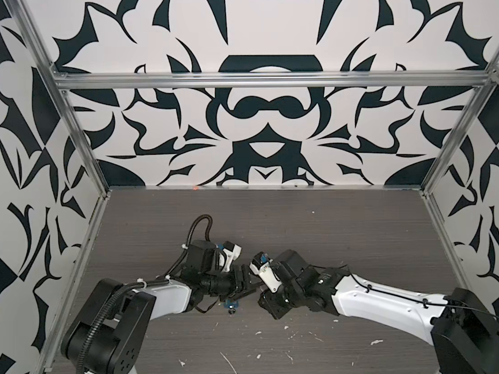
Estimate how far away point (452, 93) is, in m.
1.01
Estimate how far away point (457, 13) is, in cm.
84.2
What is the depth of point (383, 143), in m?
1.15
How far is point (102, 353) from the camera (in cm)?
47.0
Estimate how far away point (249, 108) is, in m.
1.04
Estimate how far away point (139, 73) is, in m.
0.95
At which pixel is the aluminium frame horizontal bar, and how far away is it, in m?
(470, 78), 0.965 m
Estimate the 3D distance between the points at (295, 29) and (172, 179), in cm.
64.1
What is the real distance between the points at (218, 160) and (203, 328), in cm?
57.3
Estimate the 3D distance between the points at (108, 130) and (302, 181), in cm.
69.0
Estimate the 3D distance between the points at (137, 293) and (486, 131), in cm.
104.6
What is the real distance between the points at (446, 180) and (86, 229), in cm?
126.7
